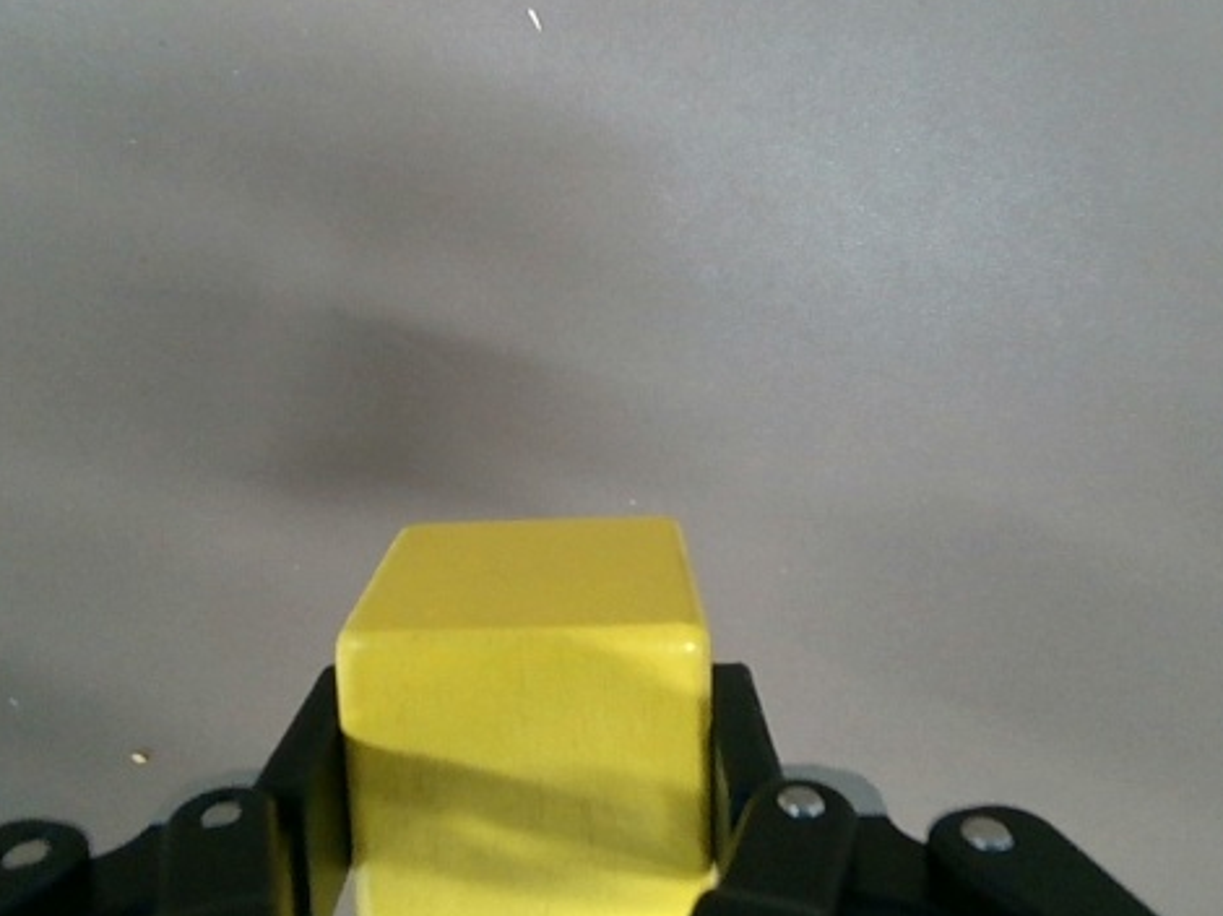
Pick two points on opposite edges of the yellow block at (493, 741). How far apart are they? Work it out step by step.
Physical span ≈ 4.8 cm
Opposite edges: (348, 744), (707, 739)
Span in pixels = √((707 − 348)² + (744 − 739)²) = 359 px
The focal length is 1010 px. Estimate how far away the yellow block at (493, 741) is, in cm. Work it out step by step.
Distance = focal length × physical span / span in pixels = 1010 × 4.8 / 359 = 13.5 cm
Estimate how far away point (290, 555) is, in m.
0.32
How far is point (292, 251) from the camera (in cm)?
30.2
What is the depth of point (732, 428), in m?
0.31
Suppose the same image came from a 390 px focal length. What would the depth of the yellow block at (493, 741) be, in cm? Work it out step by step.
Distance = focal length × physical span / span in pixels = 390 × 4.8 / 359 = 5.2 cm
